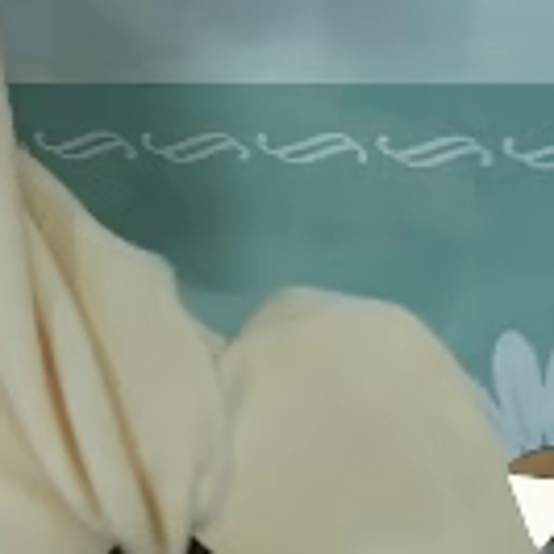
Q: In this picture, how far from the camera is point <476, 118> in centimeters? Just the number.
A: 29.5
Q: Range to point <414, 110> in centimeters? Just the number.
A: 29.6
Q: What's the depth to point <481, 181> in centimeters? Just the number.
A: 30.2
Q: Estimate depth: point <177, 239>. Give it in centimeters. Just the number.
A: 31.9
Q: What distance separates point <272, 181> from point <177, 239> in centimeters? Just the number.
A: 3.8
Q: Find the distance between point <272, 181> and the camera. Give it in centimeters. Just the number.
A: 30.9
